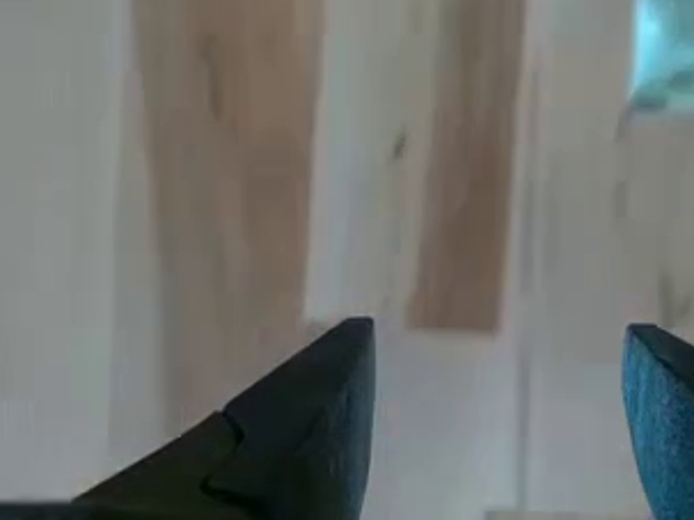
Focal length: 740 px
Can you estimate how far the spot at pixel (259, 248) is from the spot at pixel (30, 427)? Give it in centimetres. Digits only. 7
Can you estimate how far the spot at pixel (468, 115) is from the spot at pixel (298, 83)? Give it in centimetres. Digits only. 4
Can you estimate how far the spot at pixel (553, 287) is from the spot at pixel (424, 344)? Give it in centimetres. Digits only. 3
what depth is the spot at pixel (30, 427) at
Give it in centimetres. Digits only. 18
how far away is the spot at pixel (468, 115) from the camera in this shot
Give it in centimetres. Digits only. 16
